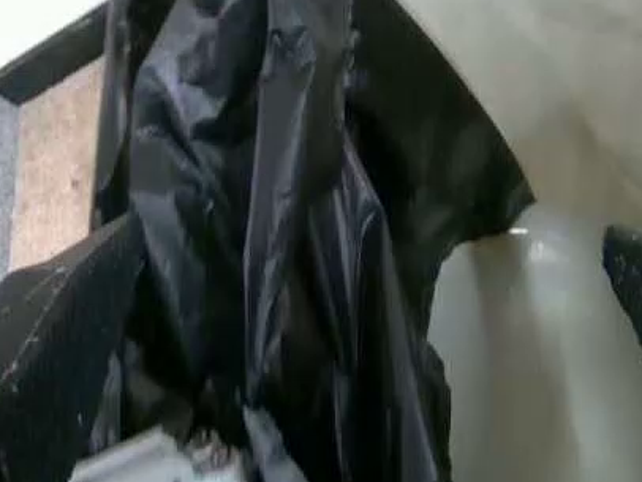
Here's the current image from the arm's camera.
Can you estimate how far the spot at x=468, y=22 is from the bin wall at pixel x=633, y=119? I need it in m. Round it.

About 0.08 m

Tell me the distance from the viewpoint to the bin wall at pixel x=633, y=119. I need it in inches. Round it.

About 9 in

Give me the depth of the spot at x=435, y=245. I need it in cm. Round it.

About 40 cm

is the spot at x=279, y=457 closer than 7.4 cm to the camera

Nope

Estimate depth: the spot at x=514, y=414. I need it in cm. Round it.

About 38 cm

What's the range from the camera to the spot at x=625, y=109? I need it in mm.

About 227 mm

